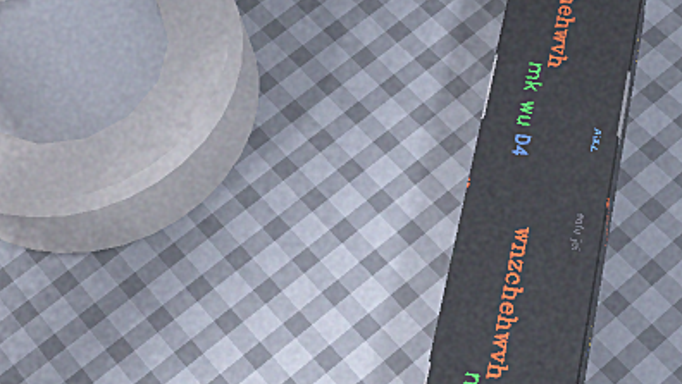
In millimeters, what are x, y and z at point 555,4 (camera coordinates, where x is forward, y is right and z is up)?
(442, 70, 61)

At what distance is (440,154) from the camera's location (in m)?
0.467

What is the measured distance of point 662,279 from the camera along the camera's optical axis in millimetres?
433

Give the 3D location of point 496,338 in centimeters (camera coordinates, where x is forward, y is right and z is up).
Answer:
(39.2, 4.5, -4.2)

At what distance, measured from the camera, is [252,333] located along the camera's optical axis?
44.6 cm

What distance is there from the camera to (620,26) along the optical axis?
43.4cm

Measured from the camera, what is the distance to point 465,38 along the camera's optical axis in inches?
19.16

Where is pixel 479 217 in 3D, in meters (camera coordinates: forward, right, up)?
(0.410, 0.042, -0.008)

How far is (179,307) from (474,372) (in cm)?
11.3

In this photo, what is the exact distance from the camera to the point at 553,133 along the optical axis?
42.0cm

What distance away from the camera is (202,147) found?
44.7 cm

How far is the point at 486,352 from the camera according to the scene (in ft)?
1.280

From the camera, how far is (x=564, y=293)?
0.395 metres
